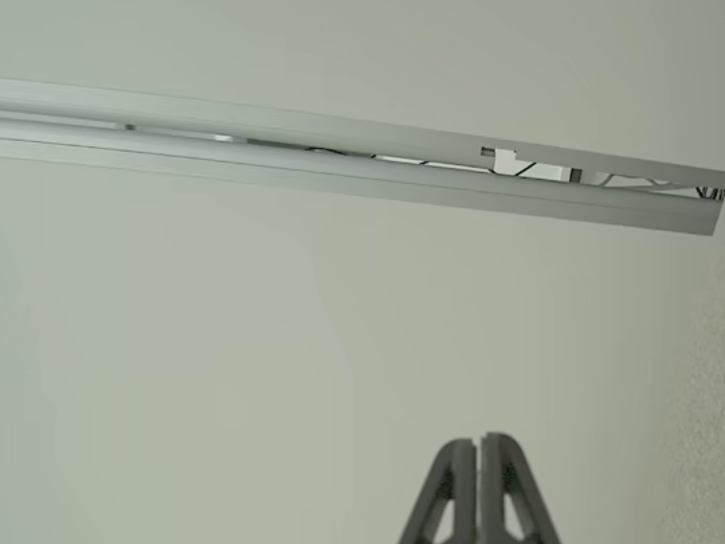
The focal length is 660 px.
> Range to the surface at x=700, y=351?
34.8 centimetres
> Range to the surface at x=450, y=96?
68.7 centimetres
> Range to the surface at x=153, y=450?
85.1 centimetres
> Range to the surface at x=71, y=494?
88.8 centimetres
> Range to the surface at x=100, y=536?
90.5 centimetres
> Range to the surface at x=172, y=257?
77.7 centimetres
